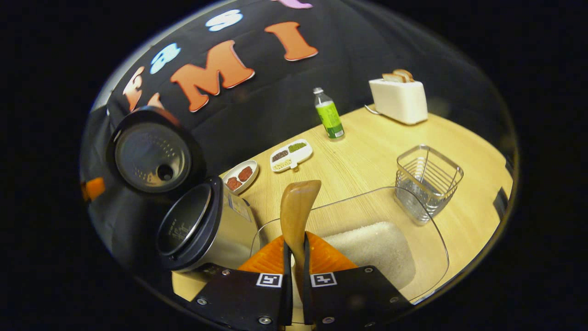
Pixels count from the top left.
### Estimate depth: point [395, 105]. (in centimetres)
around 35.1 cm

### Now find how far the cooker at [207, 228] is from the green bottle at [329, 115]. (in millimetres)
around 436 mm

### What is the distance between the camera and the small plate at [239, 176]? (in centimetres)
around 57.8 cm

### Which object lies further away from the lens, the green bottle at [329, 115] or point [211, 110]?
point [211, 110]

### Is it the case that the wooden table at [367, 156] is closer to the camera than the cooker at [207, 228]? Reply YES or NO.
NO

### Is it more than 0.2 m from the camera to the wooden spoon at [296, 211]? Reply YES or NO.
NO

